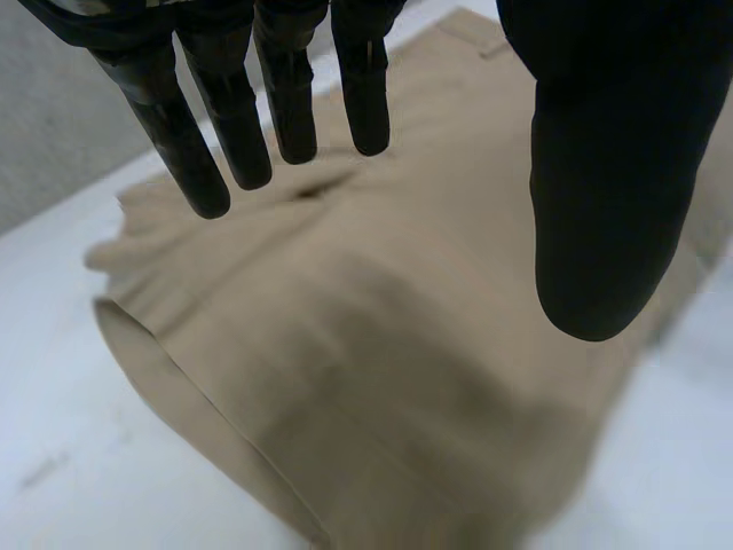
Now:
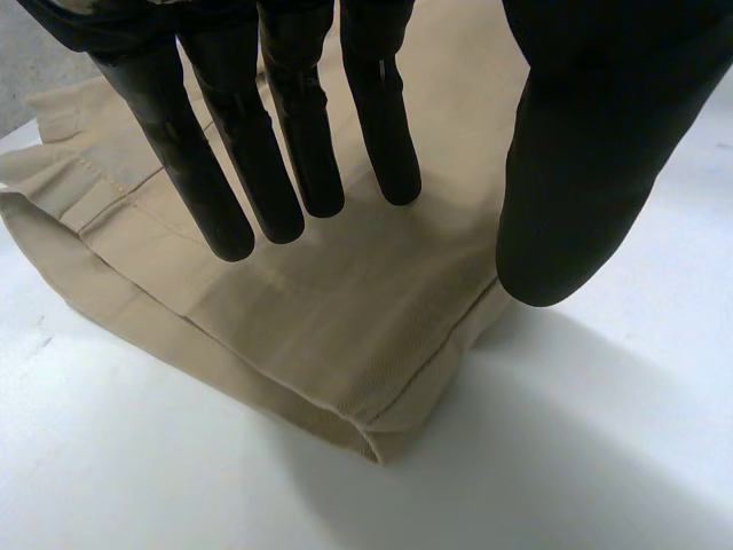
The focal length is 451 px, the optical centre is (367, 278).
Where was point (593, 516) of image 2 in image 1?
out of view
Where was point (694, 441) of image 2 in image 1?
out of view
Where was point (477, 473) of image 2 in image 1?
out of view
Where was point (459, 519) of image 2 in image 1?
out of view
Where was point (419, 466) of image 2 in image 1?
out of view
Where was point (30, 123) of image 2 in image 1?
[99, 183]
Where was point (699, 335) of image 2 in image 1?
out of view
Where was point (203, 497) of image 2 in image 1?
out of view
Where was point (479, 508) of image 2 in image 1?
out of view
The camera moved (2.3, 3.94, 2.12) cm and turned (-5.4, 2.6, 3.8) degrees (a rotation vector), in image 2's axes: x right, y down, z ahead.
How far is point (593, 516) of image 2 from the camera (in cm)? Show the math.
In image 1: out of view, so can't triangulate
Depth ~ 23.2 cm
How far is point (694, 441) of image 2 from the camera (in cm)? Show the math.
In image 1: out of view, so can't triangulate
Depth ~ 24.7 cm
